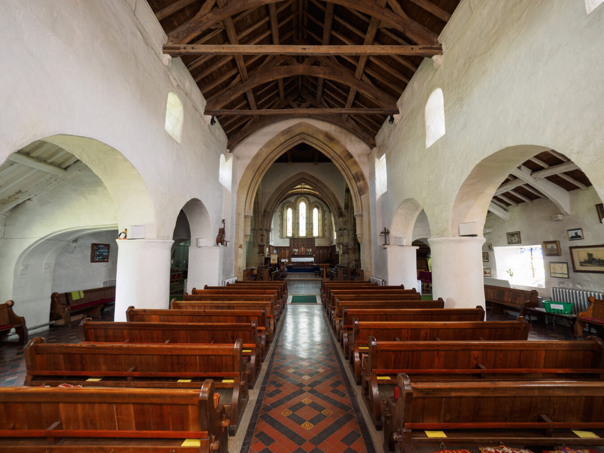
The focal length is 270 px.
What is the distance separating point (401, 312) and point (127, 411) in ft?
12.7

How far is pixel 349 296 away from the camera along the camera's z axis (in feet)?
20.2

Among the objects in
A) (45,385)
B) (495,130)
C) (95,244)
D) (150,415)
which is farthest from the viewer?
(95,244)

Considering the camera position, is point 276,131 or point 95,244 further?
point 276,131

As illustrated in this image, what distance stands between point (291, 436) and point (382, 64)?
8.06 meters

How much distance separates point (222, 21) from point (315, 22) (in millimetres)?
3227

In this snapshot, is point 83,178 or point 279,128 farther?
point 279,128

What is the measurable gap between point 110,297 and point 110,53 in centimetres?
811

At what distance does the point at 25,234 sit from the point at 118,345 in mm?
6377

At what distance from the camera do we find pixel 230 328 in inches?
145

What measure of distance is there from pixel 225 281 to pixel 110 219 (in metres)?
3.88

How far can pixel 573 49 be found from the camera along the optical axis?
9.36 feet

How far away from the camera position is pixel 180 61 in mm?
6312

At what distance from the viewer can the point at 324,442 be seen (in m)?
2.77

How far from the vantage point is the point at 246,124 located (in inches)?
414

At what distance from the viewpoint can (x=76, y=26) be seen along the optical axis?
336 centimetres

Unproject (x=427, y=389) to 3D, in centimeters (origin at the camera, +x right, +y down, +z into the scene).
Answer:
(92, 120, 202)

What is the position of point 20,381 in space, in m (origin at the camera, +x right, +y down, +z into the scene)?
(-4.50, 2.48, 4.40)

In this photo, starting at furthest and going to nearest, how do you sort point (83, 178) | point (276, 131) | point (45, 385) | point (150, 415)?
point (276, 131) > point (83, 178) > point (45, 385) > point (150, 415)

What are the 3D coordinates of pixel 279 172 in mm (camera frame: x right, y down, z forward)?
(-1523, -3619, 18531)

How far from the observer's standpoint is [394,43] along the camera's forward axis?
6.67m

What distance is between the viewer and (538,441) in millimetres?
1946

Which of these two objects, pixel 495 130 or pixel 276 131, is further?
pixel 276 131
